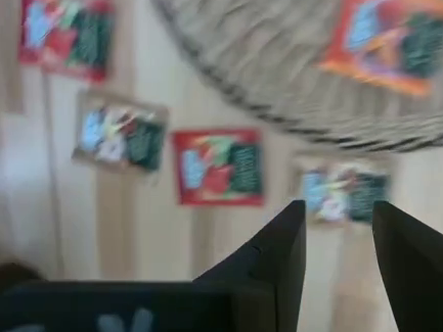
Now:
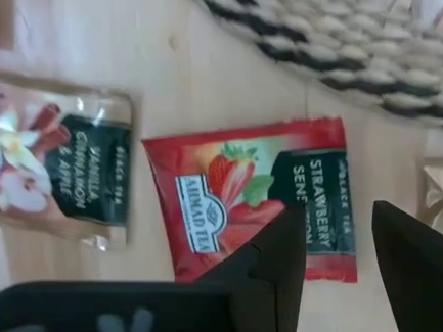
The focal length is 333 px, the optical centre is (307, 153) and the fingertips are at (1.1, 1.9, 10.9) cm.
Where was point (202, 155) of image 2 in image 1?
[196, 142]
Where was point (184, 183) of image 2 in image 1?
[187, 154]
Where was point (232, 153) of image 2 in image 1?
[210, 142]
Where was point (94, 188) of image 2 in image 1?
[144, 152]
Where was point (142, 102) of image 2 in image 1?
[171, 114]
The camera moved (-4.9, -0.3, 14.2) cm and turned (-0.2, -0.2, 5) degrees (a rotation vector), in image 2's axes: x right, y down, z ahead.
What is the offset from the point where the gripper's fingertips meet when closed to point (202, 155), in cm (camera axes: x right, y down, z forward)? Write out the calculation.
Same point in image 1: (196, 142)
Lens distortion: small
Without the rotation = (196, 142) rotated by (0.2, 0.2, -5) degrees = (197, 151)
Parallax in x = 197 - 202 = -5 px, too small to triangulate
Depth by eye ≈ 12.2 cm
Right of the camera = (x - centre x) · depth / focal length = (202 - 307) · 12.2 / 333 = -3.8 cm
Down from the camera = (y - centre y) · depth / focal length = (155 - 153) · 12.2 / 333 = 0.1 cm
Offset = (right, down, depth) - fingertips = (-3.8, 0.1, 12.2) - (1.1, 1.9, 10.9) = (-4.9, -1.8, 1.3) cm
Between the fingers? no
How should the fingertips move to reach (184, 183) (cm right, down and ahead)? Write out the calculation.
Same point in image 1: (187, 154)
Lens distortion: small
Without the rotation = (187, 154) rotated by (0.2, 0.2, -5) degrees = (189, 163)
Parallax in y = 163 - 183 = -20 px
Pixels from centre = 163 - 153 = 10 px
Depth = (focal length · move down - pixels from centre · move ahead) / parallax = (333 · (-0.3) - 10 · 14.2) / (-20) = (-99.9 - 142) / (-20) = -241.9 / (-20) = 12.1 cm
Right of the camera = (x - centre x) · depth / focal length = (184 - 307) · 12.1 / 333 = -4.5 cm
Down from the camera = (y - centre y) · depth / focal length = (183 - 153) · 12.1 / 333 = 1.1 cm
Offset = (right, down, depth) - fingertips = (-4.5, 1.1, 12.1) - (1.1, 1.9, 10.9) = (-5.6, -0.8, 1.2) cm
Between the fingers? no
